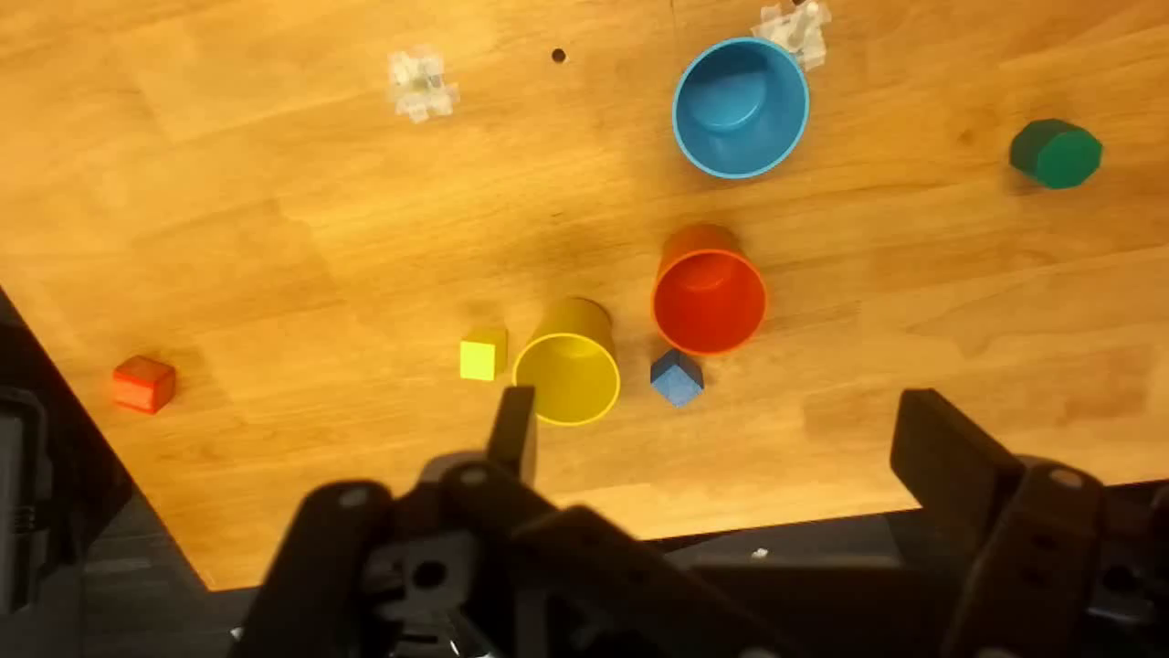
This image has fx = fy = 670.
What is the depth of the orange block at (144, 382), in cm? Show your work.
True size ≈ 4.8 cm
Edges: (138, 412), (150, 357)
Apparent size = √((150 − 138)² + (412 − 357)²) = 56 px
Distance = focal length × true size / apparent size = 670 × 4.8 / 56 = 57.4 cm
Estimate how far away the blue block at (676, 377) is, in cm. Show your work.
True size ≈ 4.3 cm
Edges: (658, 359), (696, 397)
Apparent size = √((696 − 658)² + (397 − 359)²) = 54 px
Distance = focal length × true size / apparent size = 670 × 4.3 / 54 = 53.4 cm
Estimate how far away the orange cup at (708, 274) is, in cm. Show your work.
True size ≈ 9.2 cm
Edges: (708, 225), (708, 353)
Apparent size = 353 − 225 = 128 px
Distance = focal length × true size / apparent size = 670 × 9.2 / 128 = 48.2 cm
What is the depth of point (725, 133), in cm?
46.0
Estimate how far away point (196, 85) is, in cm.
48.6
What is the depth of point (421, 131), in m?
0.489
